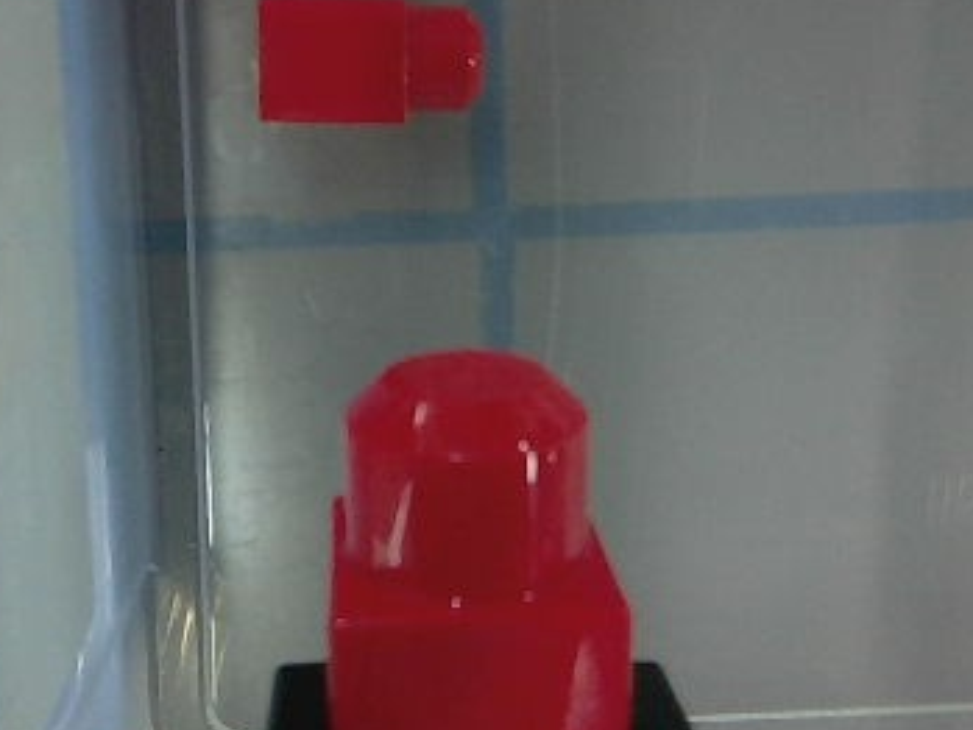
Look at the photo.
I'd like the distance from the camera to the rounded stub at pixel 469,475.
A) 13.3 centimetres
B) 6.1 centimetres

A)

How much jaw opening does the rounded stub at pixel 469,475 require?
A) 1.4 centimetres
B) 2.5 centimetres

B)

